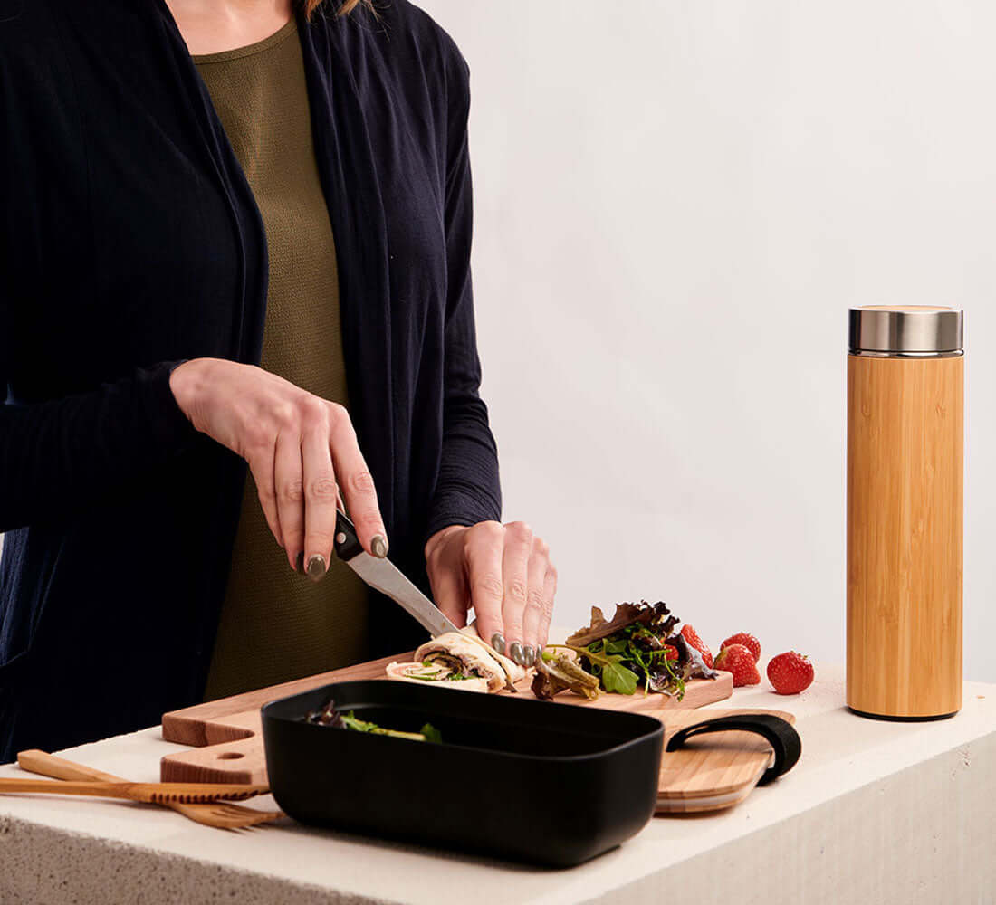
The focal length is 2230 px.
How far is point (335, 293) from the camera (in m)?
1.402
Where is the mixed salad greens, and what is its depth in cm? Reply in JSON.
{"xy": [621, 656], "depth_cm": 128.9}
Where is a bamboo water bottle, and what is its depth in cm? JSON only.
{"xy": [906, 512], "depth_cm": 120.7}
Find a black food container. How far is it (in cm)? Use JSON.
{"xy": [466, 775], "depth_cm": 96.7}
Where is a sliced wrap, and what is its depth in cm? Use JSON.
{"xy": [459, 664], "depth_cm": 126.4}
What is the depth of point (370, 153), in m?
1.429
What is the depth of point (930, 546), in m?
1.209
